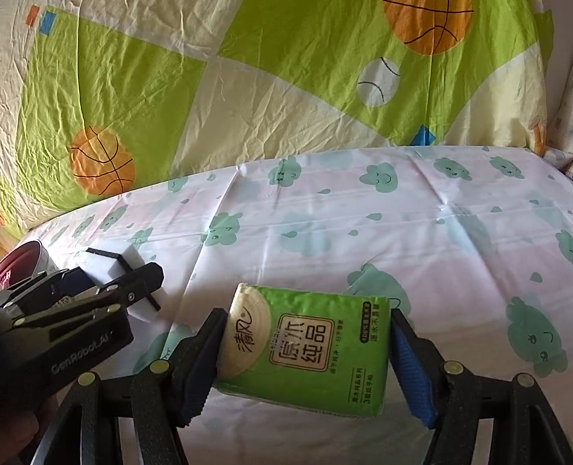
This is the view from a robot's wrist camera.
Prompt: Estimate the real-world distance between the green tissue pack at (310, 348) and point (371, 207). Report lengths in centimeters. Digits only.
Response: 18.3

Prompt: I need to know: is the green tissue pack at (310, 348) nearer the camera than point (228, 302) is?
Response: yes

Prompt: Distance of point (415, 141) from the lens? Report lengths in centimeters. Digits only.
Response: 34.7

